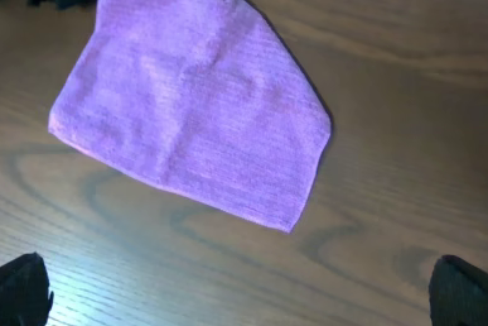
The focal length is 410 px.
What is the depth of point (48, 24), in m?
0.48
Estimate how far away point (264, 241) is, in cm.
40.7
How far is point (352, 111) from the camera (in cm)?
43.6
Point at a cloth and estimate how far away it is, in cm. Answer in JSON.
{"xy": [188, 105], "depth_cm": 43.5}
